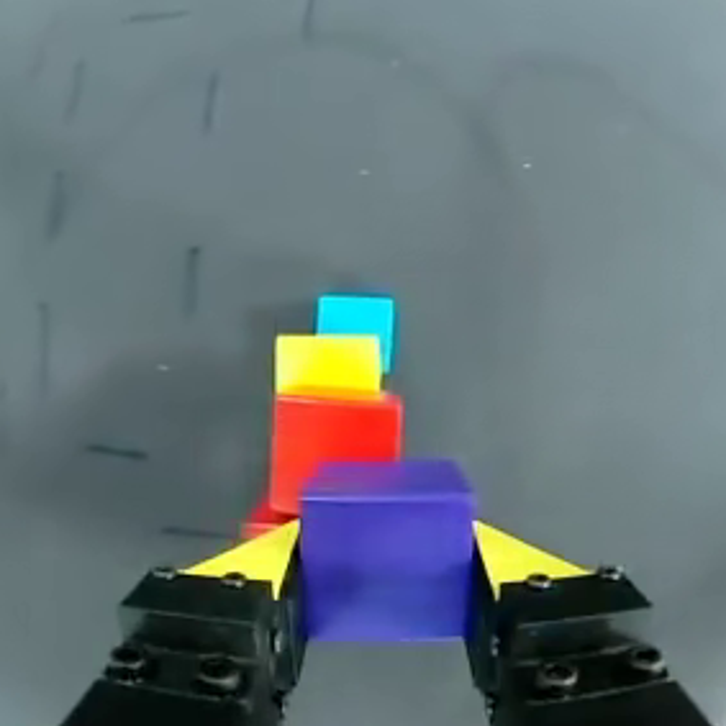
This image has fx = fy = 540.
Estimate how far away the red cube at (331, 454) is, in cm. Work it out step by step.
Actual span ≈ 3.1 cm
Edge pixels: (273, 454), (398, 454)
Span in pixels = 398 - 273 = 125 px
Depth = focal length × actual span / span in pixels = 540 × 3.1 / 125 = 13.4 cm
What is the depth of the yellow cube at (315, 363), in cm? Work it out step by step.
Actual span ≈ 3.1 cm
Edge pixels: (275, 362), (380, 365)
Span in pixels = √((380 - 275)² + (365 - 362)²) = 105 px
Depth = focal length × actual span / span in pixels = 540 × 3.1 / 105 = 15.9 cm
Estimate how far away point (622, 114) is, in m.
0.25
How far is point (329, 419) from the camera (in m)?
0.13
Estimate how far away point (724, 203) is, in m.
0.25
